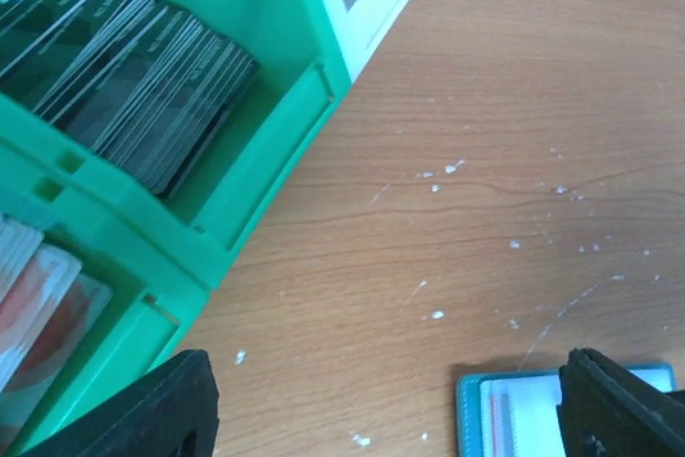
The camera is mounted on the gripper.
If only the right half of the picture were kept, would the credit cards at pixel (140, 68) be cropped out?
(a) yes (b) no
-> a
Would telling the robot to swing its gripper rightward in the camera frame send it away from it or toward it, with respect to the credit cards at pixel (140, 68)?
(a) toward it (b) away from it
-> b
